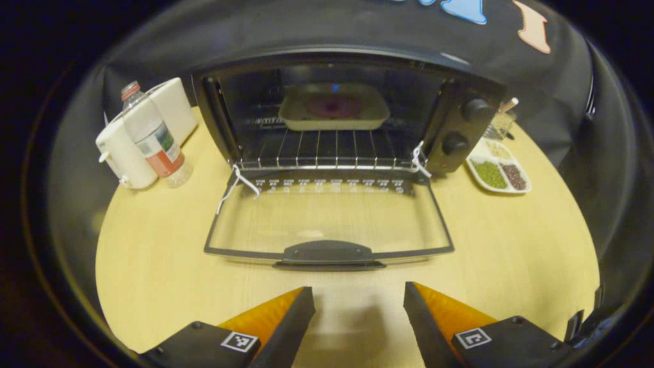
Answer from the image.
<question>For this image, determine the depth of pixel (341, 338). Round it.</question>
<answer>15 centimeters.</answer>
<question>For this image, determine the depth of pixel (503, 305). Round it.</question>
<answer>15 centimeters.</answer>
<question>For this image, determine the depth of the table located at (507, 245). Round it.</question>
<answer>21 centimeters.</answer>
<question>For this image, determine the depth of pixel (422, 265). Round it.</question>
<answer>21 centimeters.</answer>
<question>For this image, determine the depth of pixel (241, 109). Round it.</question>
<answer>25 centimeters.</answer>
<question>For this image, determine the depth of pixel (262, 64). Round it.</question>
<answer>16 centimeters.</answer>
